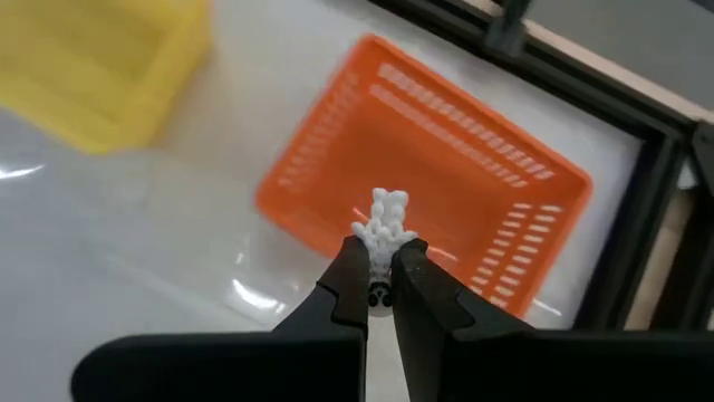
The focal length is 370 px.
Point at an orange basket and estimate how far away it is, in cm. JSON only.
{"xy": [397, 132], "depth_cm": 24.7}
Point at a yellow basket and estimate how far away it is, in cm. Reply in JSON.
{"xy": [100, 56], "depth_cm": 23.4}
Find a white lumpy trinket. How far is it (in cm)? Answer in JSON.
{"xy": [383, 235], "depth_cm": 10.9}
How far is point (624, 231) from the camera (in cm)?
24.4
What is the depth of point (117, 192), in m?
0.233
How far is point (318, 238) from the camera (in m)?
0.197
